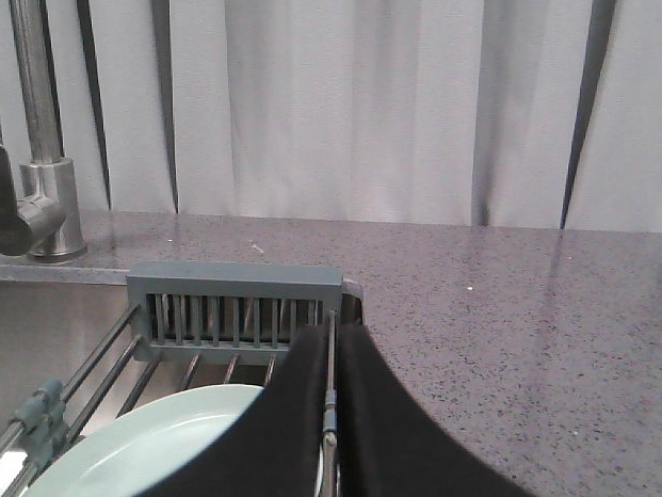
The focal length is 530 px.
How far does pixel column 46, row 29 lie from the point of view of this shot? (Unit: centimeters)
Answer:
47.7cm
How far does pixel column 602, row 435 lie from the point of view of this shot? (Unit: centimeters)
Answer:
29.7cm
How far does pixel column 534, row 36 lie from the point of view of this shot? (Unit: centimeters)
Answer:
56.3cm
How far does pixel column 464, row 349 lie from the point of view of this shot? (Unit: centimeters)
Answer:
37.8cm
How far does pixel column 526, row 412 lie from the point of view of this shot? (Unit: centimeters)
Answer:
31.5cm
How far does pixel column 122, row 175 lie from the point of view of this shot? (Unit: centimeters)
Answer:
61.2cm
